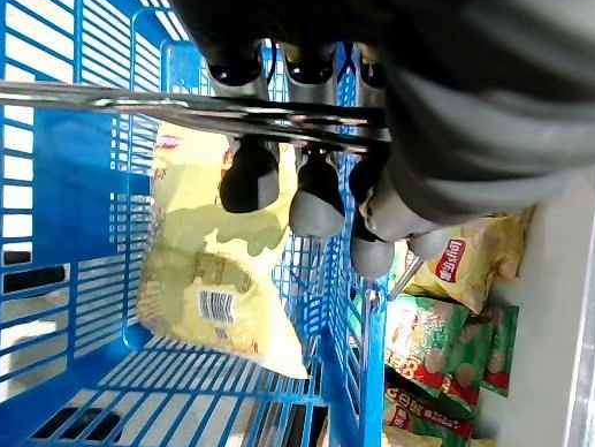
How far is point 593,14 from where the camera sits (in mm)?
39

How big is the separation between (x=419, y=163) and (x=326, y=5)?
33 millimetres

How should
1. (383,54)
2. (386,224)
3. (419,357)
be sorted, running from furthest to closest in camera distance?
1. (419,357)
2. (386,224)
3. (383,54)

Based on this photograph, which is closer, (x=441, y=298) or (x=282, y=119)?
(x=282, y=119)

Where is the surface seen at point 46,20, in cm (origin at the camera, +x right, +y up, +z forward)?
(-16.3, 13.2, 25.3)

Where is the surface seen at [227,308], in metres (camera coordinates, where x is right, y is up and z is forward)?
(-0.052, -0.063, 0.265)

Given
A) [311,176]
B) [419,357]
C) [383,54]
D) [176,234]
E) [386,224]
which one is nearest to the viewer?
[383,54]

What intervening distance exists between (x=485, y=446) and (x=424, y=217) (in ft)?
2.256

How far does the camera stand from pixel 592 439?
320 millimetres

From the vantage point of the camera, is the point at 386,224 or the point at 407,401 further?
the point at 407,401

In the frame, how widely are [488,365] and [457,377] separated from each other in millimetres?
71

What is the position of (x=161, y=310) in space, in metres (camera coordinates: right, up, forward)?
(-0.108, -0.070, 0.292)

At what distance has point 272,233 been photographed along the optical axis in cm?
26.7

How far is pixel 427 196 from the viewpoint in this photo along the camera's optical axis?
7.6 cm

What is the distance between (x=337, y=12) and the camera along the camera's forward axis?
66 millimetres

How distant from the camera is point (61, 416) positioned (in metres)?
0.249

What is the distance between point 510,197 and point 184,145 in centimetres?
27.5

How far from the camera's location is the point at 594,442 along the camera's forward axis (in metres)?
0.319

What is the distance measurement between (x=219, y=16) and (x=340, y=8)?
0.026 metres

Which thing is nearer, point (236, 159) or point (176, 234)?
point (236, 159)

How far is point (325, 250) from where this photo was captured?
1.289ft

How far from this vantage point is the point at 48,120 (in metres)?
0.264
